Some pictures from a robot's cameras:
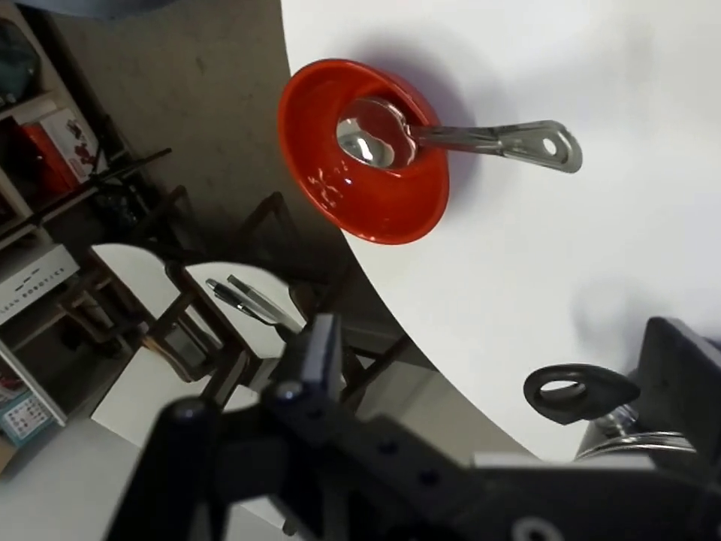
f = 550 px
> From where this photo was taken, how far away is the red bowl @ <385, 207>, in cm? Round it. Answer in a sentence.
The estimated depth of the red bowl @ <385, 207> from the camera is 50 centimeters.
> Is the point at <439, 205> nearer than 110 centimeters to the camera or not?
Yep
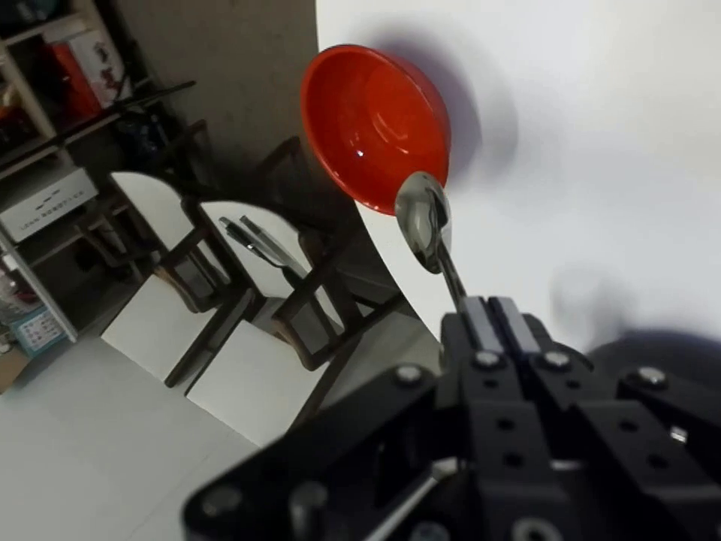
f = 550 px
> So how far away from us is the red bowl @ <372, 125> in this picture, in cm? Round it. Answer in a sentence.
The camera sees the red bowl @ <372, 125> at a depth of 55 centimeters.
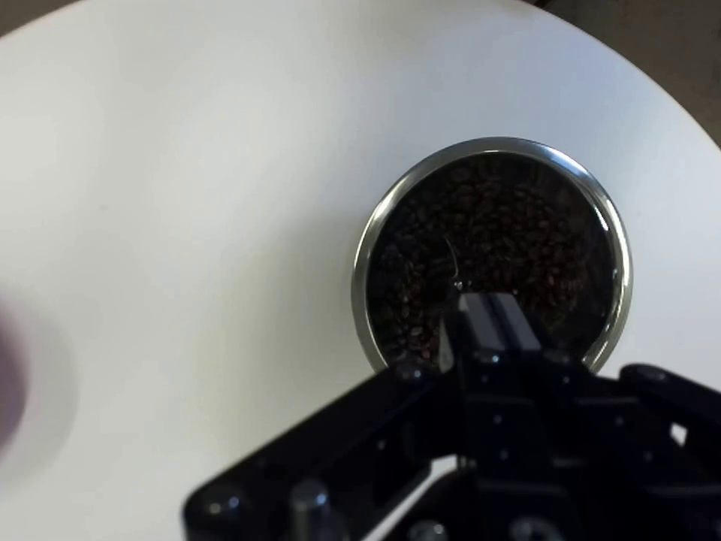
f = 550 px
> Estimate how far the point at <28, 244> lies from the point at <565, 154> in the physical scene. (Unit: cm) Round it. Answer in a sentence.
Measured in 3D, the distance from the point at <565, 154> to the point at <28, 244> is 41 centimeters.
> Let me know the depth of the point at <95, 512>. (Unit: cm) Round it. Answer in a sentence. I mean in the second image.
The z-distance from the camera to the point at <95, 512> is 165 centimeters.
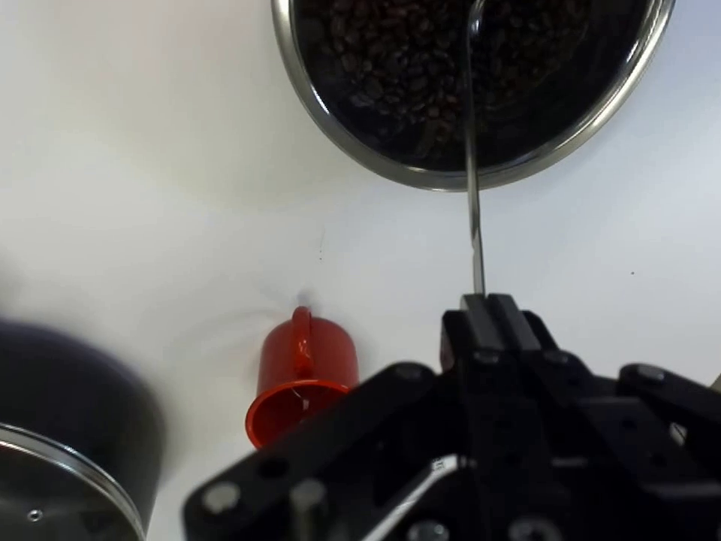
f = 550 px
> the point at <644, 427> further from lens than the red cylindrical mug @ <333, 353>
Nope
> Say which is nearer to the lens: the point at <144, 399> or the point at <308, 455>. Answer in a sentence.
In the comparison between the point at <144, 399> and the point at <308, 455>, the closer to the camera is the point at <308, 455>.
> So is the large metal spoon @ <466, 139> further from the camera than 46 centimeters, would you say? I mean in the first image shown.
Nope
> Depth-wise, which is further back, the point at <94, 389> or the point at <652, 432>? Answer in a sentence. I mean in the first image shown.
Between the point at <94, 389> and the point at <652, 432>, the one lying at greater depth is the point at <94, 389>.
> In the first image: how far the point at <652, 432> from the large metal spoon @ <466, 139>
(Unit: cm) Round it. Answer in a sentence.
In the real scene, the point at <652, 432> and the large metal spoon @ <466, 139> are separated by 23 centimeters, point to point.
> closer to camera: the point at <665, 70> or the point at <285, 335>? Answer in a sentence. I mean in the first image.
Checking the point at <665, 70> against the point at <285, 335>, the one with less depth is the point at <665, 70>.
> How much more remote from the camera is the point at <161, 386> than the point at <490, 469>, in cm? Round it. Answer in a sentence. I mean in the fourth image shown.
Relative to the camera, the point at <161, 386> is deeper than the point at <490, 469> by 39 centimeters.
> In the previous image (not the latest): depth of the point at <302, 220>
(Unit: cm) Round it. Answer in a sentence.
The depth at the point at <302, 220> is 43 centimeters.
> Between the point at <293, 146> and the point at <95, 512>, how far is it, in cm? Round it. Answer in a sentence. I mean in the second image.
The point at <95, 512> and the point at <293, 146> sit about 123 centimeters from each other.
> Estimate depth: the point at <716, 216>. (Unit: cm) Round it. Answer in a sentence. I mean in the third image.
The point at <716, 216> lies at roughly 46 centimeters from the camera.
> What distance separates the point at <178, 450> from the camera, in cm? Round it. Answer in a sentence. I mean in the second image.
The depth of the point at <178, 450> is 177 centimeters.
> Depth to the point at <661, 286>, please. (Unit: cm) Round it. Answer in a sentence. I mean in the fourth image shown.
Seen from the camera, the point at <661, 286> lies at a depth of 45 centimeters.
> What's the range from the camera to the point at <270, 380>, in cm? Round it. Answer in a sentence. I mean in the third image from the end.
The estimated depth of the point at <270, 380> from the camera is 174 centimeters.
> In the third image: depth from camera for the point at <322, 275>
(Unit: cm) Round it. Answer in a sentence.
From where the picture was taken, the point at <322, 275> is about 43 centimeters away.
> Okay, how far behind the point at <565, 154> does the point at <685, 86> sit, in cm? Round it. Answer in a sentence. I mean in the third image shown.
With the point at <565, 154> set to zero depth, the point at <685, 86> sits at 84 centimeters.
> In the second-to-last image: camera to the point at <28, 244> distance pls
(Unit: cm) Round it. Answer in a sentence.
From the look of it, the point at <28, 244> is 41 centimeters from the camera.
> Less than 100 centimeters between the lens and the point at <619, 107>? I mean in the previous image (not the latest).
Yep
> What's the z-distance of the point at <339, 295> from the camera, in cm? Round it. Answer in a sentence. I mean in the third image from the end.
Seen from the camera, the point at <339, 295> lies at a depth of 151 centimeters.
